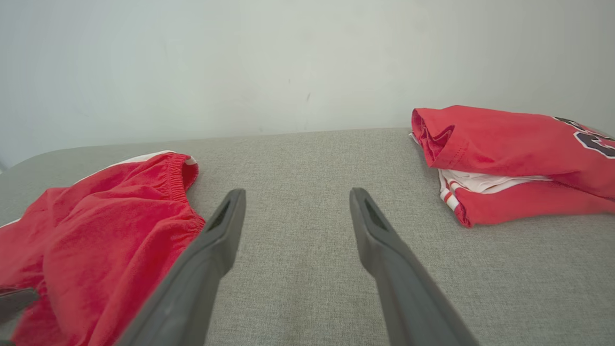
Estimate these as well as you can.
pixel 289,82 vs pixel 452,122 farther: Pixel 289,82.
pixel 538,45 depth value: 40.1 cm.
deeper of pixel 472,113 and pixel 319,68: Pixel 319,68.
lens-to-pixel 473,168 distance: 23.0 cm.
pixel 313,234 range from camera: 23.2 cm.
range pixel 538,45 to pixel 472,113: 24.4 cm.
